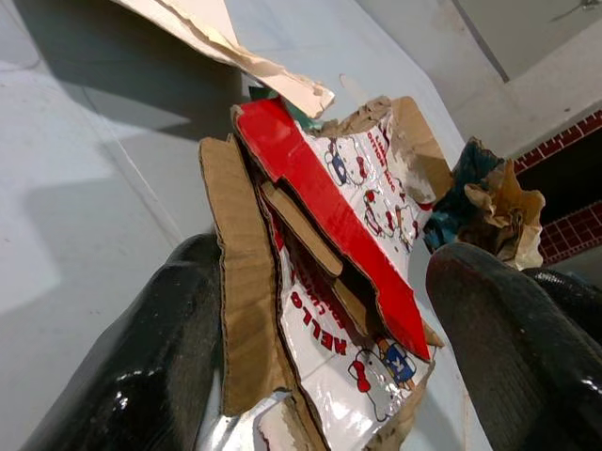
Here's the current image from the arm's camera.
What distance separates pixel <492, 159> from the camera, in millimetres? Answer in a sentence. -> The range from the camera to pixel <492, 159> is 230mm.
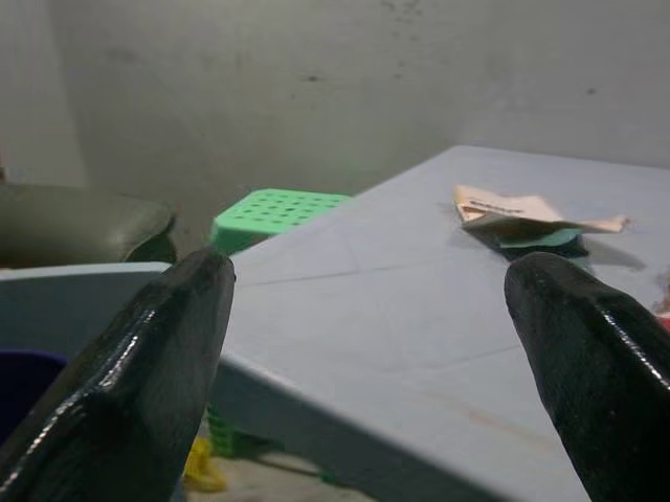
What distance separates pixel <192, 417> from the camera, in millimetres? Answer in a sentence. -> The range from the camera to pixel <192, 417> is 78mm.
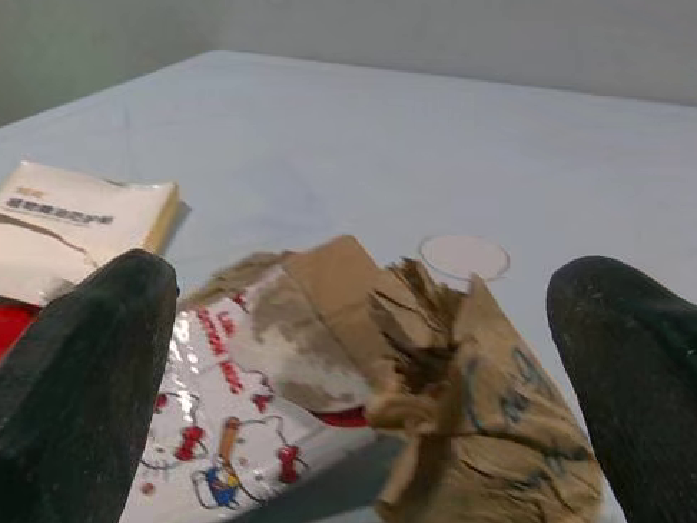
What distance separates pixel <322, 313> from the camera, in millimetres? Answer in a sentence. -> The range from the camera to pixel <322, 313> is 203mm.
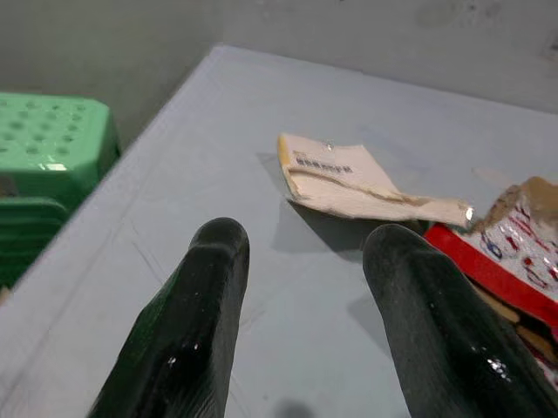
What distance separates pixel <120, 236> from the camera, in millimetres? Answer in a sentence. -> The range from the camera to pixel <120, 236> is 215mm.
